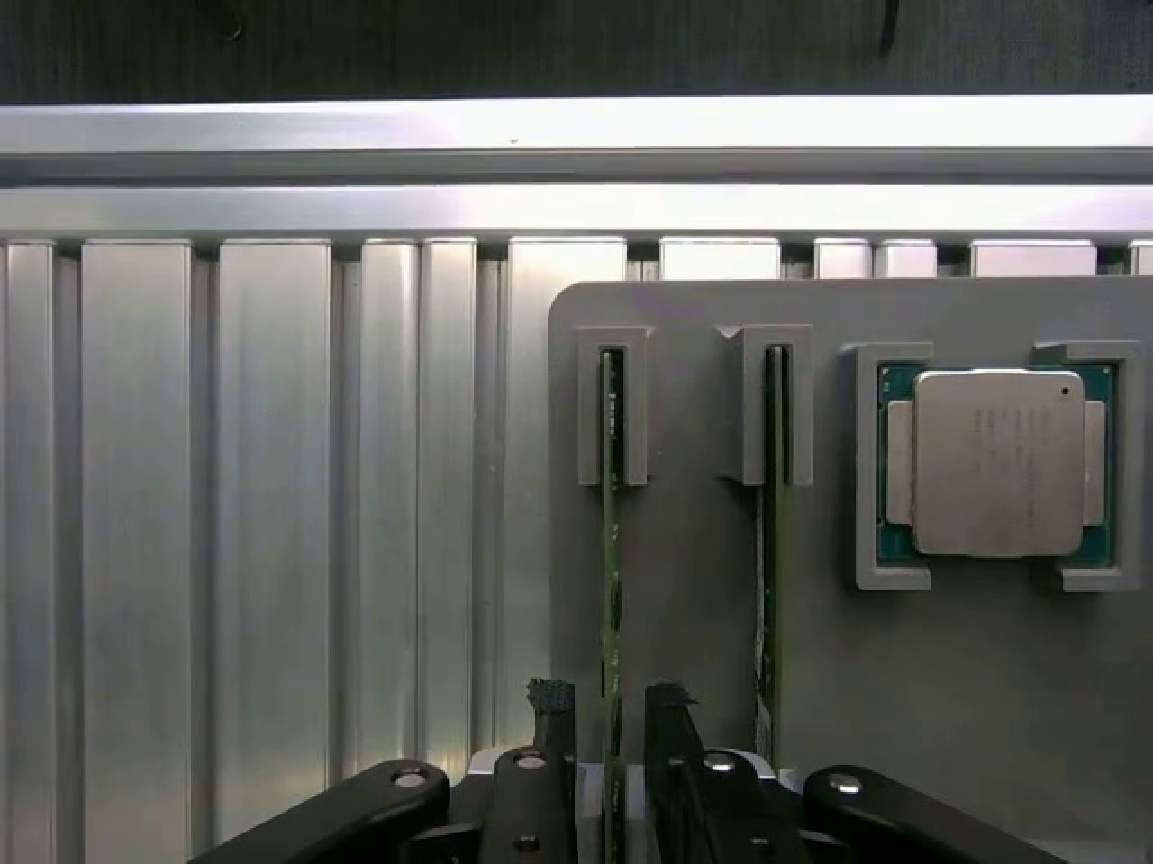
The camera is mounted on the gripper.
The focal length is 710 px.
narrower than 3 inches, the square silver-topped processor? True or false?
true

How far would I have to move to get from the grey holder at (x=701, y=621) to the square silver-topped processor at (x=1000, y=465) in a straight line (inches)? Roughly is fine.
about 3 inches

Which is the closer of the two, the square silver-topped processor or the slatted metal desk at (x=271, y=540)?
the square silver-topped processor

